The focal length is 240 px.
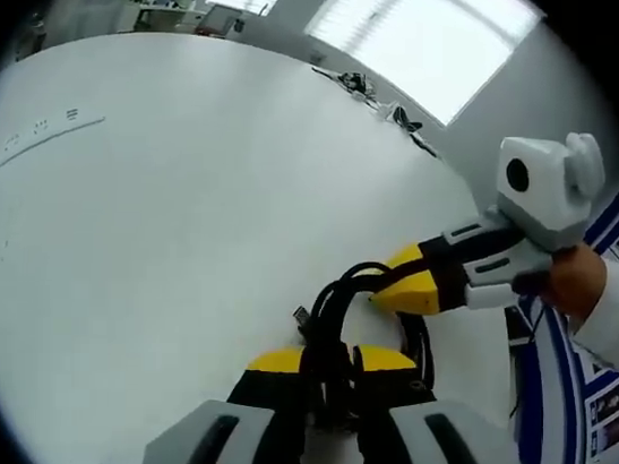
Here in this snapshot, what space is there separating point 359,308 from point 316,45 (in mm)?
2584

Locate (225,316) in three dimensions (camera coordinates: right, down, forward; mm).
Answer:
(-46, 45, 118)

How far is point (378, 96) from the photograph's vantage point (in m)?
1.810

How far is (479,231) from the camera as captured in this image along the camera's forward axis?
151mm

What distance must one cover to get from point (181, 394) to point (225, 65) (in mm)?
558

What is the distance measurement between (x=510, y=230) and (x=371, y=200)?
181mm

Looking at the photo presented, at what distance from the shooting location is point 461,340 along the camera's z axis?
0.204 metres

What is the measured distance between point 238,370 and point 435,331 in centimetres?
18.5

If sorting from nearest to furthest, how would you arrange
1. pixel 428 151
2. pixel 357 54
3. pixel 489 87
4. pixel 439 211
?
pixel 439 211 < pixel 428 151 < pixel 489 87 < pixel 357 54

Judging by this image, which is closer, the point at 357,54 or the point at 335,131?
the point at 335,131

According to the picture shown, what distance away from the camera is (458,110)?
1512mm

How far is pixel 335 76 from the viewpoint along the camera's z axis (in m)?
1.134

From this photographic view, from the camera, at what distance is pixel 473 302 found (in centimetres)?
11.9

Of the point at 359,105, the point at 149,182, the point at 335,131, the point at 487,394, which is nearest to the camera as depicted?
the point at 149,182

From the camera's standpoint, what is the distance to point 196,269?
12.6cm

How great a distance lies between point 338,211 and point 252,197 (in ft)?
0.297

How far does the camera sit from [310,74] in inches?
32.10

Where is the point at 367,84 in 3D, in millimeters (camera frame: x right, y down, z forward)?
(304, -839, 1133)

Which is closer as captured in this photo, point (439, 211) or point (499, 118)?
point (439, 211)

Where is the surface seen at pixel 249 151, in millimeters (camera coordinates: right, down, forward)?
(-62, -82, 229)

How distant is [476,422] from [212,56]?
67.2 cm

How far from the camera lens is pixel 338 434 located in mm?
96

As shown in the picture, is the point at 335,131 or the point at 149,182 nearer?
the point at 149,182
